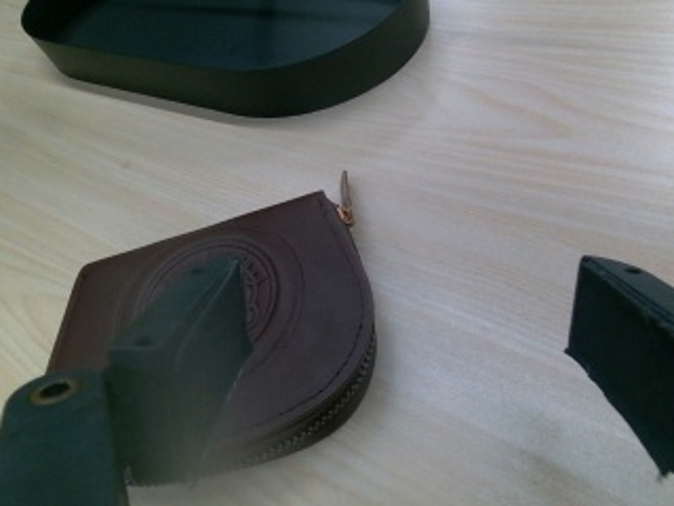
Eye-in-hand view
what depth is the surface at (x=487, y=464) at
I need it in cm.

13.1

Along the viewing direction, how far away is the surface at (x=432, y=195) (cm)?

19.1

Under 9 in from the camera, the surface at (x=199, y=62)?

No.

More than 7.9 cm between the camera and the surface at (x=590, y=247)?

Yes.

